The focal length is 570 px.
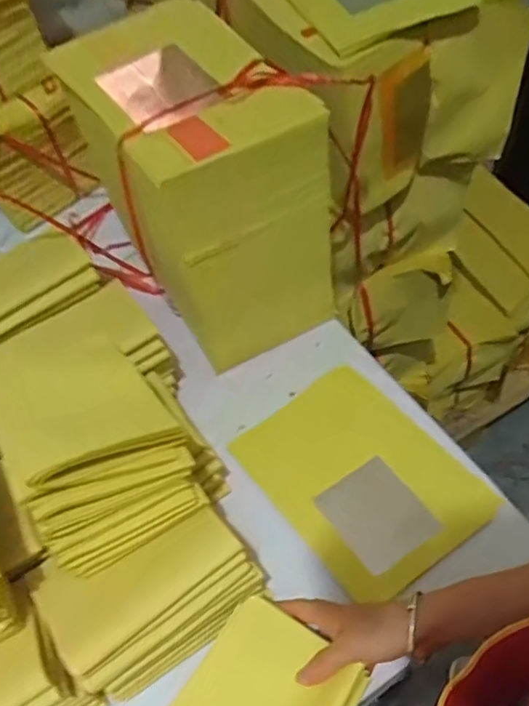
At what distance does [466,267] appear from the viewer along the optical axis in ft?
4.60

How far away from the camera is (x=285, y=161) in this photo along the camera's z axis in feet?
1.84

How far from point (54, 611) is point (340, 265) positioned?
1.930 feet

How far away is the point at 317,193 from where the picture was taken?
2.000ft

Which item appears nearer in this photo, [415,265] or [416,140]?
[416,140]

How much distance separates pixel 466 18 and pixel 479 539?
549 mm

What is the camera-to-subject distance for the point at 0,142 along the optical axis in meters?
0.80

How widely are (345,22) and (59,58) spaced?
0.903 feet

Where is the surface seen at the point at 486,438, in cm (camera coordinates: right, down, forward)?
(65.2, 26.0, 160.1)

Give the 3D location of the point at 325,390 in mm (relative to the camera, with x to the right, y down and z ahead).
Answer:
(64, 47, 580)

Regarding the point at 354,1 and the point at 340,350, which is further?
the point at 354,1

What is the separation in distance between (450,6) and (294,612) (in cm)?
67.1

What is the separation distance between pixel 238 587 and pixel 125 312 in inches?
11.90

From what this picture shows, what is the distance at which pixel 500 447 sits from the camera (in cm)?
160.5

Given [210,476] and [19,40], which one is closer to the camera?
[210,476]

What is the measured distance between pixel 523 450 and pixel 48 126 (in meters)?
1.39

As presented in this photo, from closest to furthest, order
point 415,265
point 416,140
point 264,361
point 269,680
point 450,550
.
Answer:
point 269,680 → point 450,550 → point 264,361 → point 416,140 → point 415,265

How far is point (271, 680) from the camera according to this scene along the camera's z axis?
428 mm

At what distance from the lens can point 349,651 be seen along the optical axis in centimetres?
37.0

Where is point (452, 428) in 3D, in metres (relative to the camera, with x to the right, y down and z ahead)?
(0.521, 0.221, 1.524)

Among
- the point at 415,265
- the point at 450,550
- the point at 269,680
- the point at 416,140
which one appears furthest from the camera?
the point at 415,265

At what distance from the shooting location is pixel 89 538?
0.43 metres

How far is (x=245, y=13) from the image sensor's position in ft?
2.54
